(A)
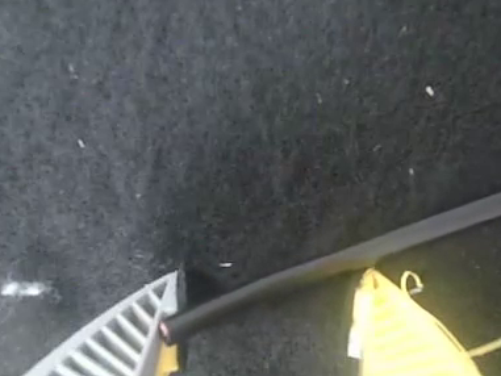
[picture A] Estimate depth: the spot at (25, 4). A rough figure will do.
110 mm

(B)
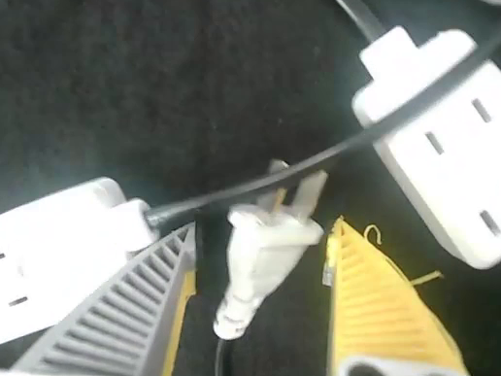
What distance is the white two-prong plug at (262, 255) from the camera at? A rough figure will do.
102 mm

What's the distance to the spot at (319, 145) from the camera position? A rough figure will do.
115 mm

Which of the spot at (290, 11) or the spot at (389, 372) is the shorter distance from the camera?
The spot at (389, 372)

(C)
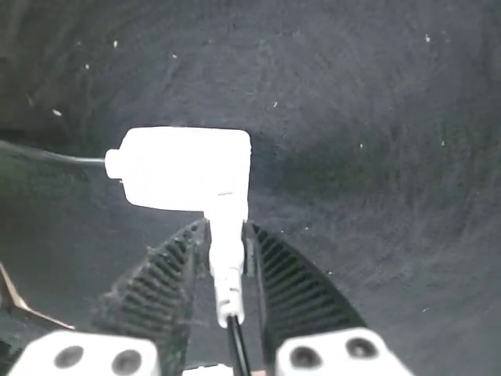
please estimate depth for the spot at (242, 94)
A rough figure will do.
133 mm

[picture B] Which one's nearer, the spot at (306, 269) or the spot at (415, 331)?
The spot at (415, 331)

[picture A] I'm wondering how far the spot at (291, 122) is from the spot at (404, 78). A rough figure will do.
22 mm

